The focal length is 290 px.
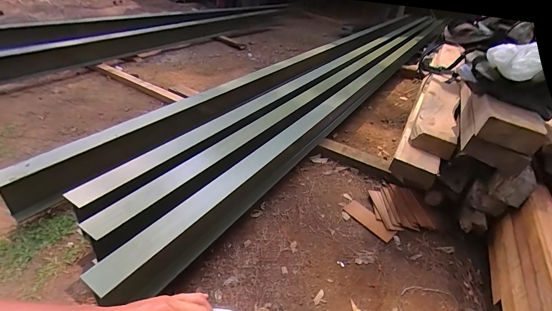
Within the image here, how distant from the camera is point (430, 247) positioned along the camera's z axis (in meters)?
1.077

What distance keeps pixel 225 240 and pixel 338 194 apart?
538 millimetres

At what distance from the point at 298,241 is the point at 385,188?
0.520 metres

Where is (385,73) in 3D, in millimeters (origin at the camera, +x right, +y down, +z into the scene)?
(940, -700, 2484)

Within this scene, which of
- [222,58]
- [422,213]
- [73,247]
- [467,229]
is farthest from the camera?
[222,58]

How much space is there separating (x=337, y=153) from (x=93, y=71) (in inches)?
68.58

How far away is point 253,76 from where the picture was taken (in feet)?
6.133

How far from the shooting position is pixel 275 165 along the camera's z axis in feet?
3.978

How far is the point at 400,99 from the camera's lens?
2.444 meters

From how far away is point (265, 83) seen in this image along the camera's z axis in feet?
6.708

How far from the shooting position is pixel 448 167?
107.9 cm

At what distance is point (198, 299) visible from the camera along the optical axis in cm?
39.2

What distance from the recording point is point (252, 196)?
1.094 meters

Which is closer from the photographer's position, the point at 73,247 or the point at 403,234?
the point at 73,247

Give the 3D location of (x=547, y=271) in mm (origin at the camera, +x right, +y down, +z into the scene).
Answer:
(624, 266, 668)

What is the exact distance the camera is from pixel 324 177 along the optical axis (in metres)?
1.337

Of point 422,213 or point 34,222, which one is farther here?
point 422,213

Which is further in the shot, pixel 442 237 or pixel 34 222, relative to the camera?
pixel 442 237

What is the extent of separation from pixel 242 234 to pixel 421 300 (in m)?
0.597

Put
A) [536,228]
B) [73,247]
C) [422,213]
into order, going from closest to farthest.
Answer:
[536,228], [73,247], [422,213]

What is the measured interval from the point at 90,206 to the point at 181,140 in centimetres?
40.4

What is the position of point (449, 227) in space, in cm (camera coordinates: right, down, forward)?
(66.7, 27.6, 111.7)

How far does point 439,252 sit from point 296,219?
529 mm
